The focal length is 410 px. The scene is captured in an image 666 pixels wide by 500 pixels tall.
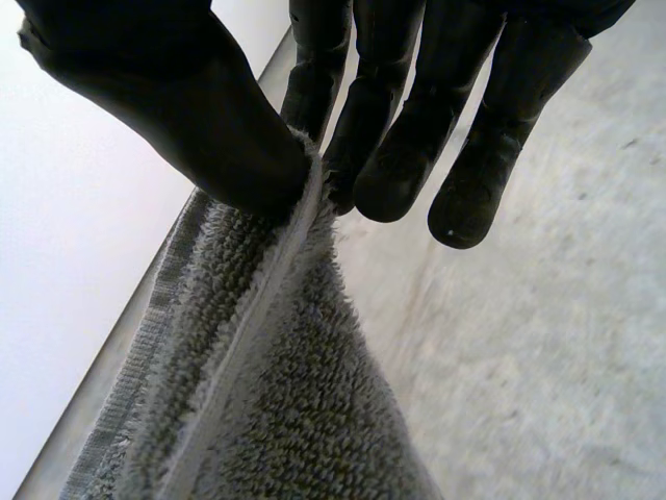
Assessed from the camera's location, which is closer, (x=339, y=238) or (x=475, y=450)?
(x=475, y=450)

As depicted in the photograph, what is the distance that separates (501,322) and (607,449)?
8.16 inches

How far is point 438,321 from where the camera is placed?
2.217 feet

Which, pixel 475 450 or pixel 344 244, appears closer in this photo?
pixel 475 450

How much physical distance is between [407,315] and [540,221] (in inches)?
10.96

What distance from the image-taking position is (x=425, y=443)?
0.60 metres

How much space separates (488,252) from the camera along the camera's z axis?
0.70 m

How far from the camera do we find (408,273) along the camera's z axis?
0.73m

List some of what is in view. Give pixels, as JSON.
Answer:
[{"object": "towel", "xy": [261, 396]}]

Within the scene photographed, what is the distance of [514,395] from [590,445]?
0.348 feet

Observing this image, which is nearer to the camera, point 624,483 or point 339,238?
point 624,483

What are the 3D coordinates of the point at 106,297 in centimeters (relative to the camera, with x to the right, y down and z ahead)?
(-44.1, 10.1, 80.7)

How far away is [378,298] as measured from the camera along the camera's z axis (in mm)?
728

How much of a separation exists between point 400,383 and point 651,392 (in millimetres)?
338

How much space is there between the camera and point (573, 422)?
1.831ft

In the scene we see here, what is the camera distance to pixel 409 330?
0.68 metres

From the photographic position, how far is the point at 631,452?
0.53m

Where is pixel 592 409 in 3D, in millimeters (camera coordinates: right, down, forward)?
(362, 224, 558)
